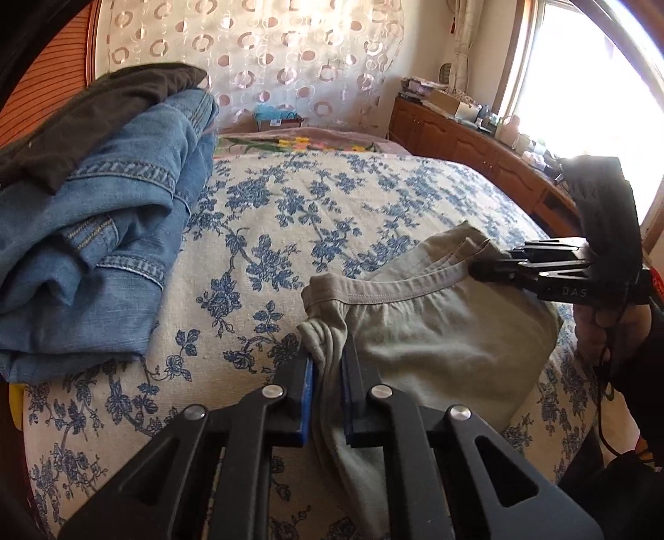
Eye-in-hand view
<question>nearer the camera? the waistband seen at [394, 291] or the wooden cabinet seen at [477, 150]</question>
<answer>The waistband</answer>
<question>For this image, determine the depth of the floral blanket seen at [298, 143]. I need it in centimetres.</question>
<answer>Approximately 108.6 cm</answer>
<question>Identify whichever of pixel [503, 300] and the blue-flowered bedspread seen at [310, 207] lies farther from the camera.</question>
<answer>The blue-flowered bedspread seen at [310, 207]</answer>
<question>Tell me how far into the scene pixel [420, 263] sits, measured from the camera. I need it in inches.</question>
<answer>Approximately 7.5 in</answer>
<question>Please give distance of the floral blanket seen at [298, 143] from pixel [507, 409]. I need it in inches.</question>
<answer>Approximately 48.4 in</answer>
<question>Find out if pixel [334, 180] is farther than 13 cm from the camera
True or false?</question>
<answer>True</answer>
